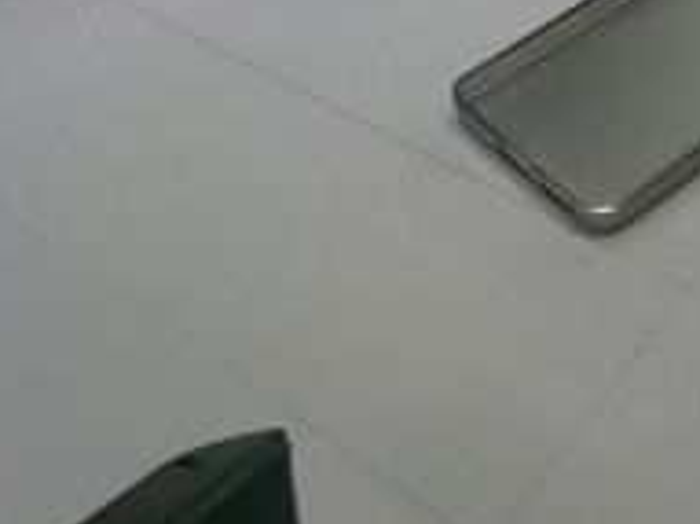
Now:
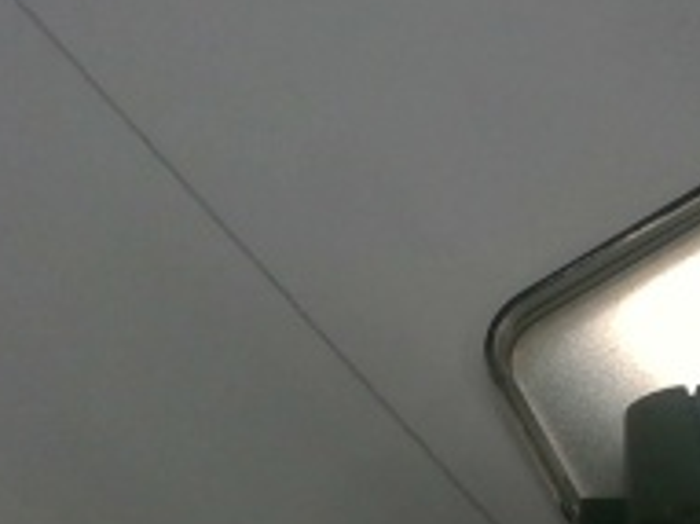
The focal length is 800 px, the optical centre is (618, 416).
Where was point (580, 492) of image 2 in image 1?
[503, 157]
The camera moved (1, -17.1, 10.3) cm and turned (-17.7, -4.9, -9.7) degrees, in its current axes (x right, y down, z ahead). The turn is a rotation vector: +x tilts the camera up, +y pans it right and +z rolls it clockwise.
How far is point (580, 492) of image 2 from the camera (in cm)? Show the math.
In image 1: (503, 157)
Lens distortion: small
With the camera's turn undone = (503, 157) rotated by (17.7, 4.9, 9.7) degrees = (635, -167)
Shift in y = -167 - 492 = -659 px
Pixels from centre = -167 - 416 = -583 px
Depth = (focal length * move down - pixels from centre * move ahead) / shift = (800 * (-17.1) - (-583) * 10.3) / (-659) = (-13680 - (-6004.9)) / (-659) = -7675.1 / (-659) = 11.6 cm
